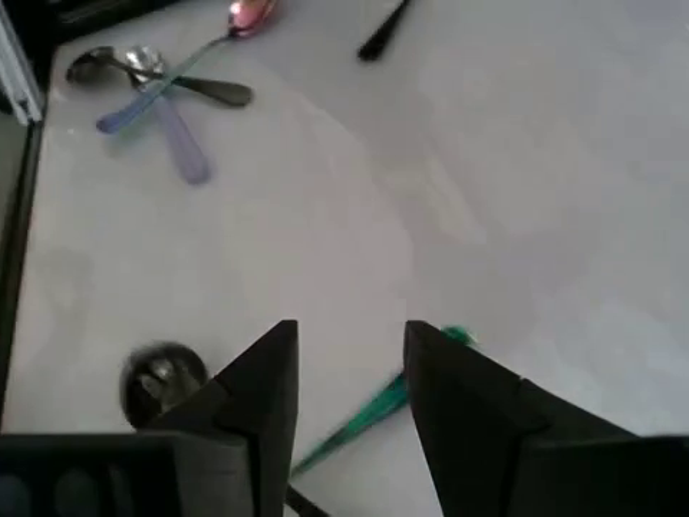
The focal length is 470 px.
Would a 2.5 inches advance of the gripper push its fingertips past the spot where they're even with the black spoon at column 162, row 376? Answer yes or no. no
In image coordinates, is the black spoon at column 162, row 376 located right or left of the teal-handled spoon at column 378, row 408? left
